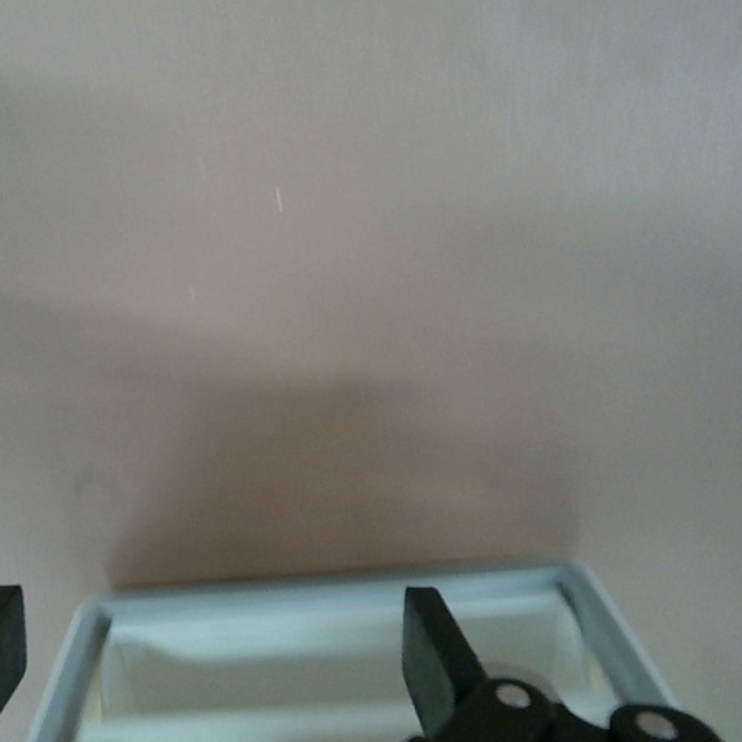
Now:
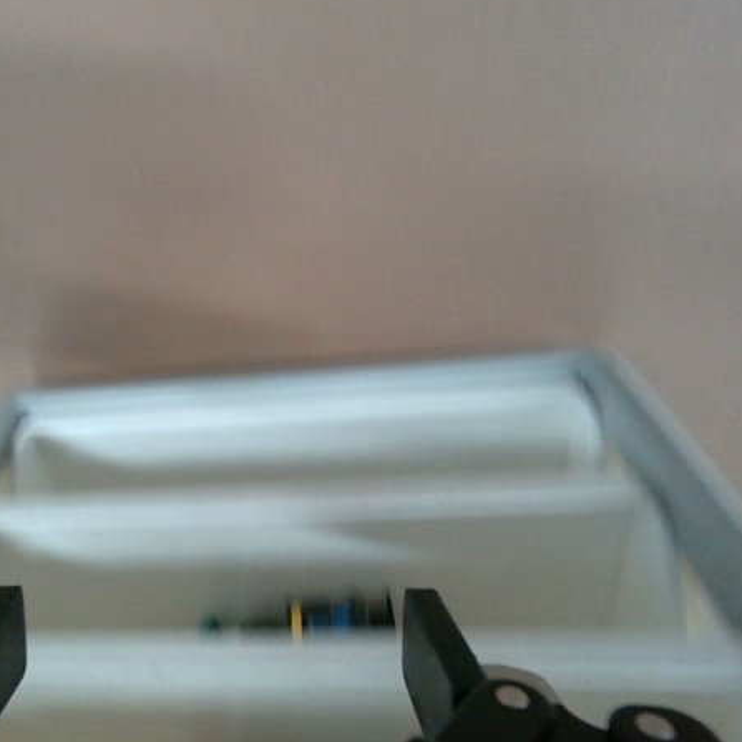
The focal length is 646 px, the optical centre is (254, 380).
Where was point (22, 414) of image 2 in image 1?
[105, 622]
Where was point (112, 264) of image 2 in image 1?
[185, 503]
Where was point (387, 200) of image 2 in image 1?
[410, 461]
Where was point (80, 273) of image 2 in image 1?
[158, 508]
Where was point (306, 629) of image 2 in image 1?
out of view
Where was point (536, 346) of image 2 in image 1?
[525, 559]
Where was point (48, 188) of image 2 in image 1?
[138, 449]
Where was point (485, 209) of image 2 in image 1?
[485, 468]
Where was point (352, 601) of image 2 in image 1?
out of view
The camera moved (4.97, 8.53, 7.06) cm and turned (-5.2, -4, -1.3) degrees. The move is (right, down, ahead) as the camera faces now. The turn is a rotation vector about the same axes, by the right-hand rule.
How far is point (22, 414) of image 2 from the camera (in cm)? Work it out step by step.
In image 1: (105, 622)
Lens distortion: small
With the camera's turn undone = (105, 622) rotated by (5.2, 4, 1.3) degrees = (151, 552)
Disparity in y = 552 - 414 = 138 px
Pixels from centre = 552 - 380 = 172 px
Depth = (focal length * move down - pixels from centre * move ahead) / disparity = (646 * 8.53 - 172 * 7.06) / 138 = (5510.38 - 1214.32) / 138 = 4296.06 / 138 = 31.1 cm
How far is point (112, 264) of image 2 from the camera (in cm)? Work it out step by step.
In image 1: (185, 503)
Lens distortion: small
With the camera's turn undone = (185, 503) rotated by (5.2, 4, 1.3) degrees = (229, 442)
Disparity in y = 442 - 264 = 178 px
Pixels from centre = 442 - 380 = 62 px
Depth = (focal length * move down - pixels from centre * move ahead) / disparity = (646 * 8.53 - 62 * 7.06) / 178 = (5510.38 - 437.72) / 178 = 5072.66 / 178 = 28.5 cm
